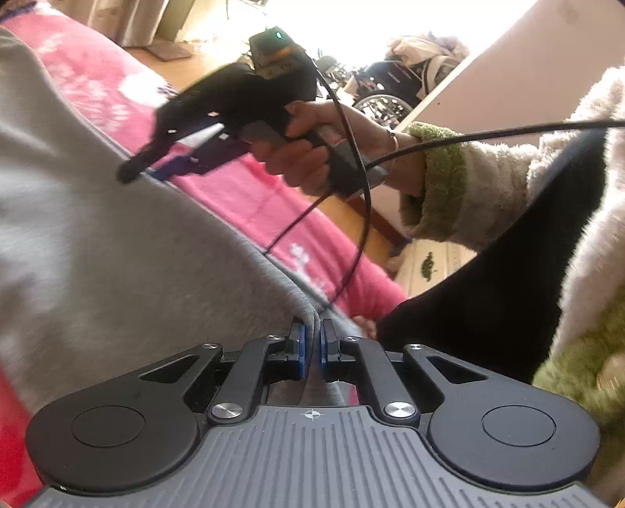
Between the point at 366,82 and the point at 469,374, what's the distance? In mm, please. A rough figure will do.
About 1850 millimetres, straight-line.

From the camera, how far is the point at 125,83? In mm, please. A rough figure will do.
It's roughly 304 millimetres from the lens.

Quick one: depth of the point at 366,82? In mm, please. A rough figure will do.
Its depth is about 1540 millimetres.

Any idea how far the point at 125,83 is from the point at 314,172? In mm, please. A rough figure will do.
About 340 millimetres apart.

Give the 3D distance separating the point at 304,480 and the point at 370,167. In mm, please. A rough figure will do.
Best guess: 225 millimetres.

From the camera, how far is the point at 445,425? In mm, please. A rough figure will do.
I'd estimate 55 millimetres.

Tell me which of the point at 469,374 and the point at 370,167 is more distant from the lens.
The point at 370,167 is deeper.

